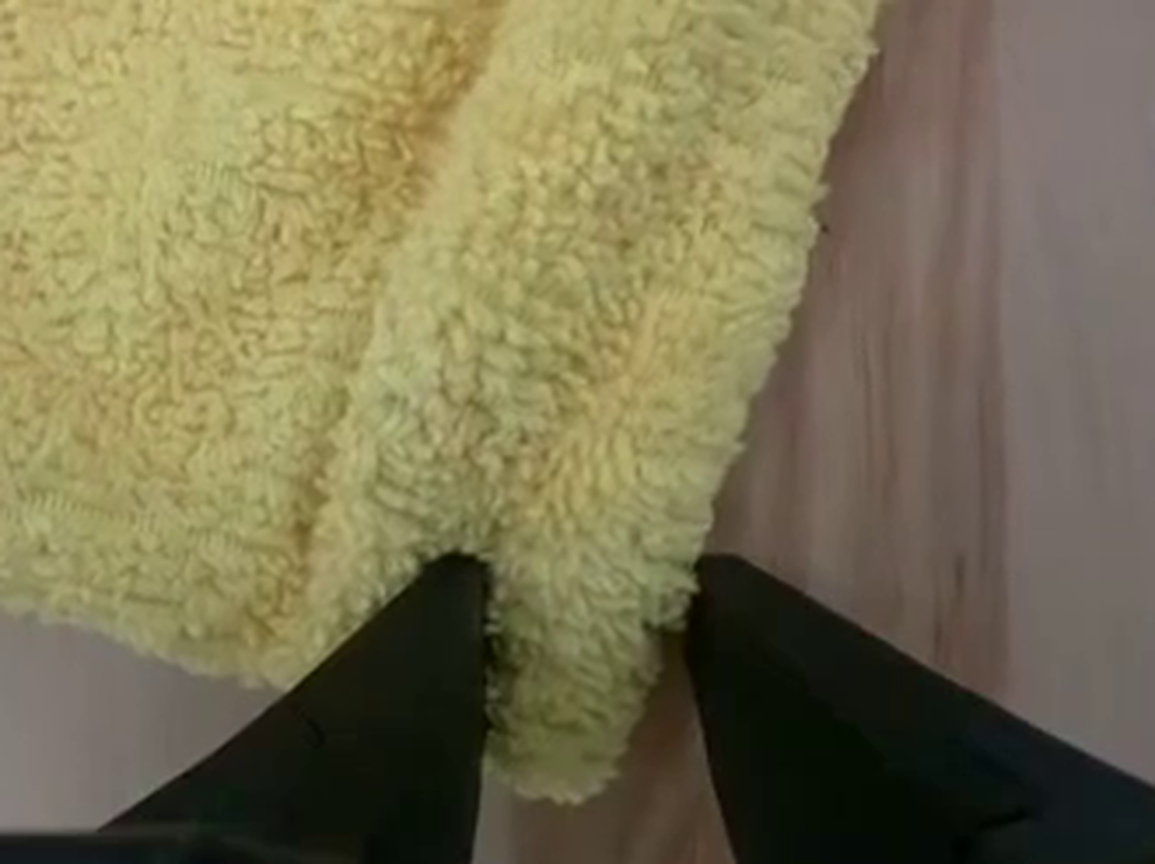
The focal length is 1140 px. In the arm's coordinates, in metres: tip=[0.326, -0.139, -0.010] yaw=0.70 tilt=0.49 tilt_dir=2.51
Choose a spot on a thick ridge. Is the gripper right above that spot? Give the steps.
Thick ridge: at (645, 295)
Going straight down, the gripper lands at: (583, 607)
Gap right in the image: about 0.007 m
Gap up in the image: about 0.028 m
Image right, in the arm's axes = (cos(yaw), sin(yaw)) = (cos(0.70), sin(0.70)) = (0.765, 0.644)
Image up, in the arm's axes = (-sin(yaw), cos(yaw)) = (-0.644, 0.765)
Move = gap right * image right + gap up * image up = 0.007 * (0.765, 0.644) + 0.028 * (-0.644, 0.765) = (-0.013, 0.026) m
Goal = tip + move = (0.326, -0.139) + (-0.013, 0.026) = (0.313, -0.113) m
Length of the move = sqrt((-0.013)^2 + 0.026^2) = 0.029 m
Lined up (within 0.02 m)? 0.029 >= 0.02, so no
